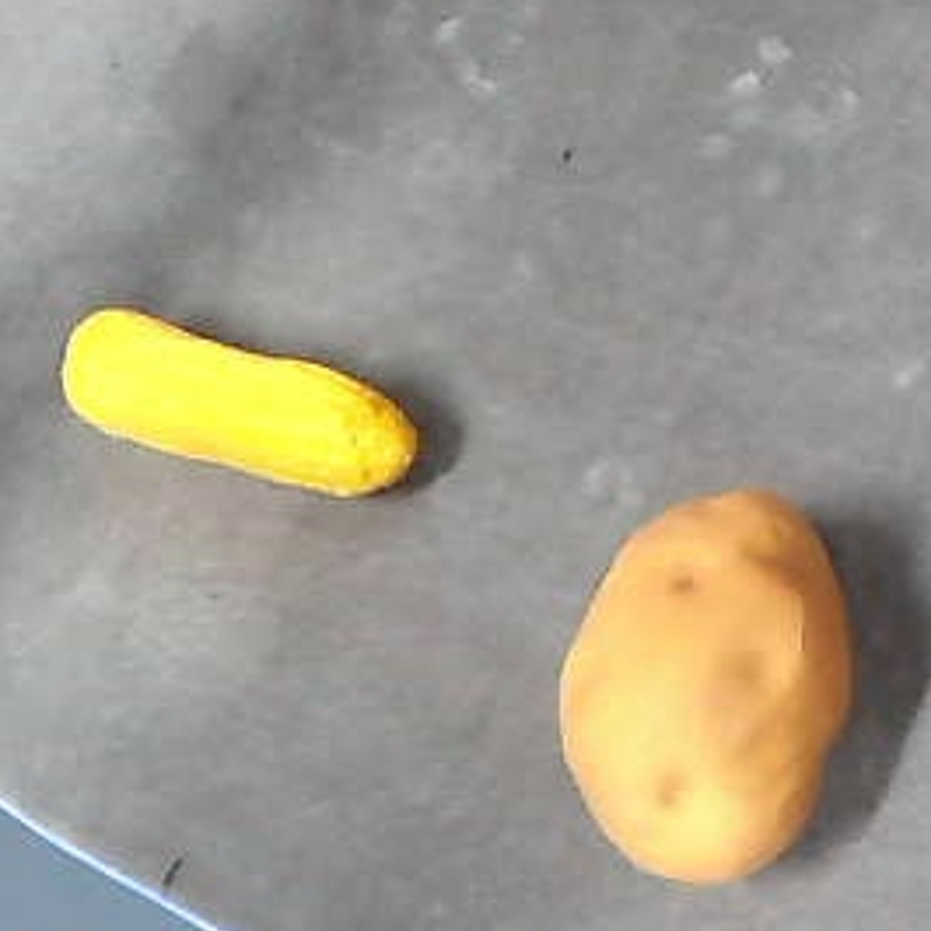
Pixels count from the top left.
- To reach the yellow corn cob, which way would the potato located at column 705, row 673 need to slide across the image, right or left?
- left
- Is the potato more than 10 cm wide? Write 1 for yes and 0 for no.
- 0
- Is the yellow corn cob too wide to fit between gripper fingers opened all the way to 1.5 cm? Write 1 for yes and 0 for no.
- 1
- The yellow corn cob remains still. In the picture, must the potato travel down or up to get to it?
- up
